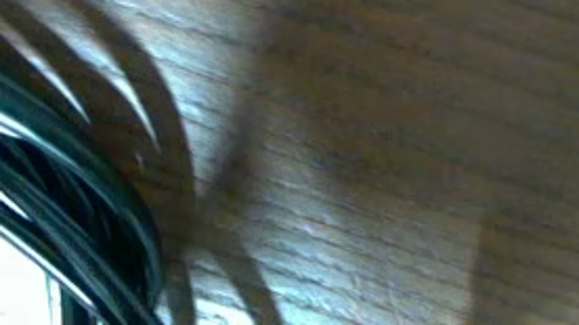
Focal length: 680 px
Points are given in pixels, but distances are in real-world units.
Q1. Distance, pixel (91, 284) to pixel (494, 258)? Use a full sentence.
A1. The 3D distance between pixel (91, 284) and pixel (494, 258) comes to 6.1 centimetres.

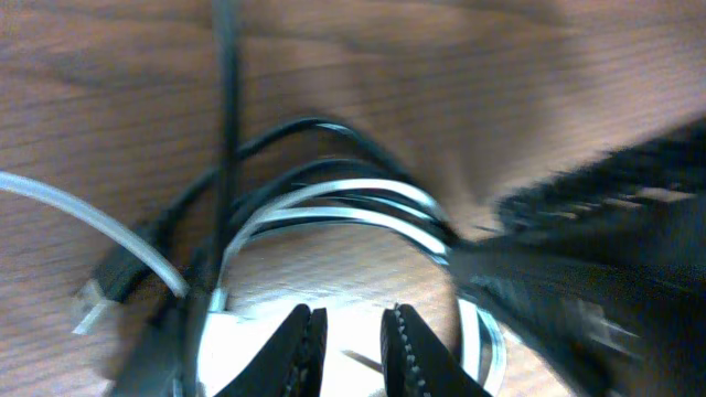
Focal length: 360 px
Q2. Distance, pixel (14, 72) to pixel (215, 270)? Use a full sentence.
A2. The 3D distance between pixel (14, 72) and pixel (215, 270) comes to 8.2 centimetres.

